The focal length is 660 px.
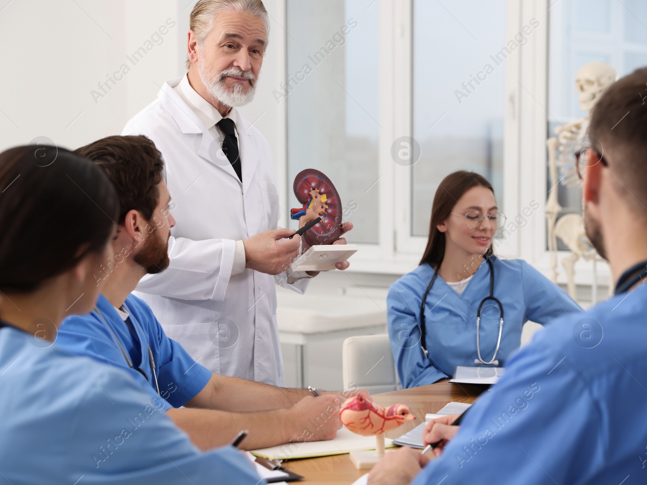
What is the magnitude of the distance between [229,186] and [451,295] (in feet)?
3.13

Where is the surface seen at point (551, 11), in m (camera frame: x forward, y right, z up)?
(3.61, 1.25, 1.27)

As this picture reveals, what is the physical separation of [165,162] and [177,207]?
0.17m

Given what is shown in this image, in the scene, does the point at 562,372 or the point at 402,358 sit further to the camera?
the point at 402,358

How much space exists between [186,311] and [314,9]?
10.0 feet

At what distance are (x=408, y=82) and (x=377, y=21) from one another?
1.54ft

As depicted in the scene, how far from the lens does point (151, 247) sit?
149 centimetres

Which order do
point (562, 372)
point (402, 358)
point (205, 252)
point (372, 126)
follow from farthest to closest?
point (372, 126)
point (402, 358)
point (205, 252)
point (562, 372)

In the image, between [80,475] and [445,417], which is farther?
[445,417]

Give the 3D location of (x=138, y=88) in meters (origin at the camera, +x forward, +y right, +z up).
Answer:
(3.99, -1.13, 0.94)

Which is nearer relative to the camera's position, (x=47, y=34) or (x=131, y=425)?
(x=131, y=425)

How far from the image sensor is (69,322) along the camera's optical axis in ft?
4.18

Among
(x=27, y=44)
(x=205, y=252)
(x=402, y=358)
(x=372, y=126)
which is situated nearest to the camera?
(x=205, y=252)

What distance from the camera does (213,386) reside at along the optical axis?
1758 mm

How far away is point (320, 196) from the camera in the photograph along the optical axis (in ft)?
7.15

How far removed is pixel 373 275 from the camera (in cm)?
420

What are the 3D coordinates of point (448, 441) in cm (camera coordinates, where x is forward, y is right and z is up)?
(138, 26, -42)

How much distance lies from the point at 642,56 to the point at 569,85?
37 cm

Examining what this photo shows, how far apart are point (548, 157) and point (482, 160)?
0.43 meters

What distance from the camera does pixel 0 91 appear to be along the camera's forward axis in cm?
321

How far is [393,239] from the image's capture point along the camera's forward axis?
424 centimetres

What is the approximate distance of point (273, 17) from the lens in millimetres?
4621

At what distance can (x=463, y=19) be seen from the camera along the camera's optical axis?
393 cm
